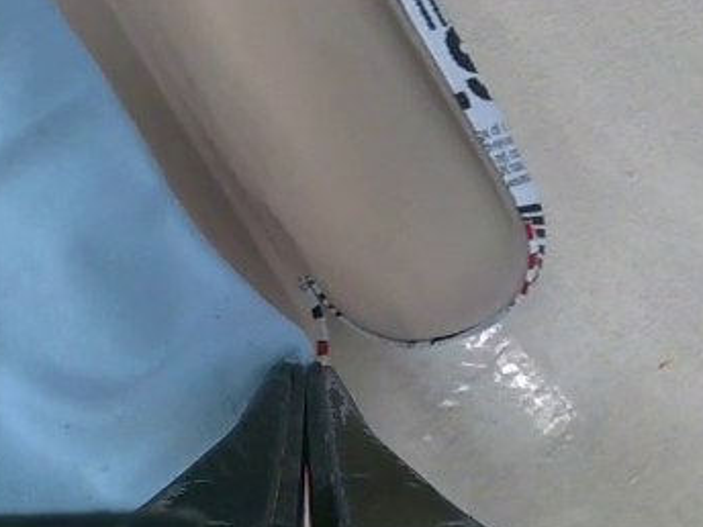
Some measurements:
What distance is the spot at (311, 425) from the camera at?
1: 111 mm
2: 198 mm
1

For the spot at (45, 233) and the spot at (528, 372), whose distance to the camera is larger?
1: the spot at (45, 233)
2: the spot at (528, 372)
2

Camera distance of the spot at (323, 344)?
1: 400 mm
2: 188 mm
2

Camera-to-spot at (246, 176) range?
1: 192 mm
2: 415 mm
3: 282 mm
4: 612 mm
1

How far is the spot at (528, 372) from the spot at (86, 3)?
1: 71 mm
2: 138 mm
2

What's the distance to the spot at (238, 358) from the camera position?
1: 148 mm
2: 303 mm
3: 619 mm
1

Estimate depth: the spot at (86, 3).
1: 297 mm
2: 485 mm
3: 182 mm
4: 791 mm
3

